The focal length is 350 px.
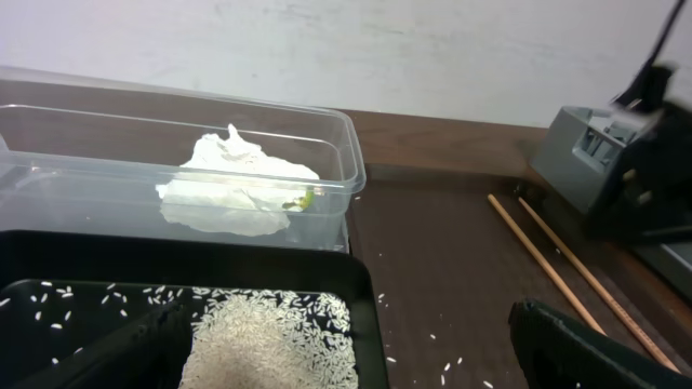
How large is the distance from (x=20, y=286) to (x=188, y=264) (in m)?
0.113

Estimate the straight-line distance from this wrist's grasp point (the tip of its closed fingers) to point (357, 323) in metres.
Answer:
0.184

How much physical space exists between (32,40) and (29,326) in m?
0.443

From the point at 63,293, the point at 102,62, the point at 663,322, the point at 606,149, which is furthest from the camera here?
the point at 102,62

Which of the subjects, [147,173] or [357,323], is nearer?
[147,173]

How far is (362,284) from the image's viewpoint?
10.98 inches

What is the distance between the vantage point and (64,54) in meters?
0.488

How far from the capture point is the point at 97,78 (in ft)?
1.681

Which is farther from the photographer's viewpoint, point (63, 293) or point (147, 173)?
point (63, 293)

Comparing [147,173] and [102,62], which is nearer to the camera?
[147,173]

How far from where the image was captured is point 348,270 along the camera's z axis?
0.281 meters

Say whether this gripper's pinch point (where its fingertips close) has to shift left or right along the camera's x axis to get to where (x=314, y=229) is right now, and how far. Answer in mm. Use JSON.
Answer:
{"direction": "left", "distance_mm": 25}

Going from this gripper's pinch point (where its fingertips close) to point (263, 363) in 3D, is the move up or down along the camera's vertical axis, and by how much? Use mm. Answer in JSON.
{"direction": "down", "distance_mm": 78}

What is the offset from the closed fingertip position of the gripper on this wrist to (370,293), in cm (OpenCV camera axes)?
(1.8, 4.1, 17.2)

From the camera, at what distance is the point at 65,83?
30.7cm

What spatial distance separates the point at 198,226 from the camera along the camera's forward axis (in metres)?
0.258

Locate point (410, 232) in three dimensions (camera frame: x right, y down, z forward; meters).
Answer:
(0.066, 0.040, 0.375)

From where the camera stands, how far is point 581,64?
66.0cm

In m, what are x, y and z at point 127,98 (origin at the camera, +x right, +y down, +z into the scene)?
(-0.203, -0.088, 0.318)

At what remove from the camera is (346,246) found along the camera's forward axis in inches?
12.21

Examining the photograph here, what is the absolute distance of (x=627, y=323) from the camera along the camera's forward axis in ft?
1.048

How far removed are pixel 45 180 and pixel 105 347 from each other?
0.217 m

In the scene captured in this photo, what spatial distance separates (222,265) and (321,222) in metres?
0.083

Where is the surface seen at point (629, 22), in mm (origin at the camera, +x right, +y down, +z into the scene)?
(510, -313, 630)

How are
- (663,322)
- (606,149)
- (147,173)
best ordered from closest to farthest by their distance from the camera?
1. (147,173)
2. (663,322)
3. (606,149)

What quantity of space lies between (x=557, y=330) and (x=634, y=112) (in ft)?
0.978

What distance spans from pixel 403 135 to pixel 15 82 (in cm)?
46.7
